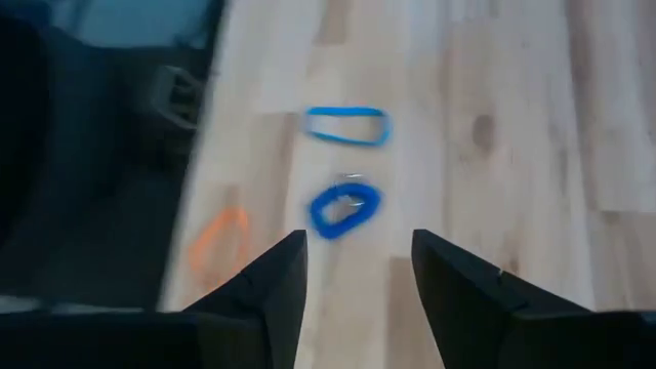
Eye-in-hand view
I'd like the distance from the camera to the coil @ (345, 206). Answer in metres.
0.265
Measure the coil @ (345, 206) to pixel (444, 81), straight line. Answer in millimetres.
134
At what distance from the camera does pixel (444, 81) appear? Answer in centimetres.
27.8
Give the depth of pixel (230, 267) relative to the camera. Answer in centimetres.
27.4
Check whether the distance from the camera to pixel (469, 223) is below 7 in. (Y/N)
N
